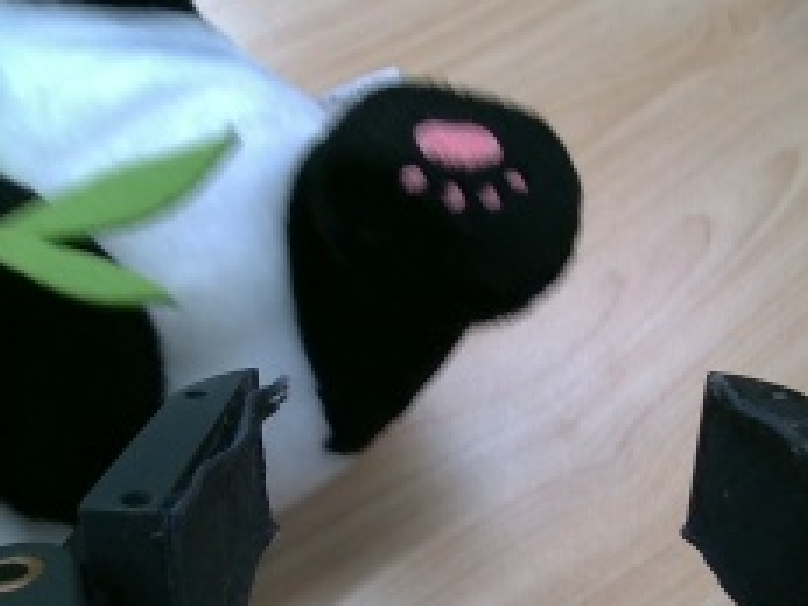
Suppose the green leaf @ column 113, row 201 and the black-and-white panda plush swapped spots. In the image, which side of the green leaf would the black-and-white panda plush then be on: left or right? left
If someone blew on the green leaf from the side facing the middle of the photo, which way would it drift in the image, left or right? left
